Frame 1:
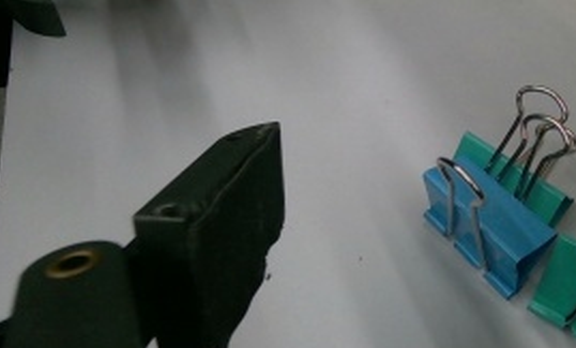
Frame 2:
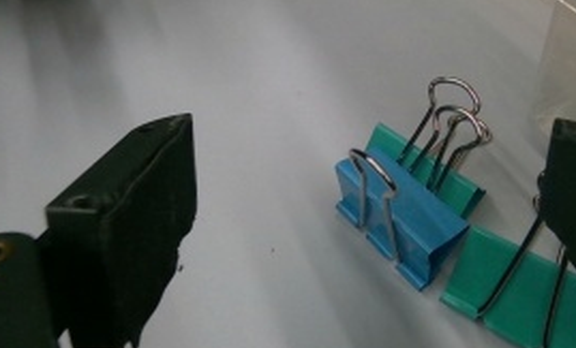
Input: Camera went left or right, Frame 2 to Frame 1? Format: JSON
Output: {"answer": "left"}
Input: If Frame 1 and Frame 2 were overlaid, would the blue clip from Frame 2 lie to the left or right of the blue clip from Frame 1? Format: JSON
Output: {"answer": "left"}
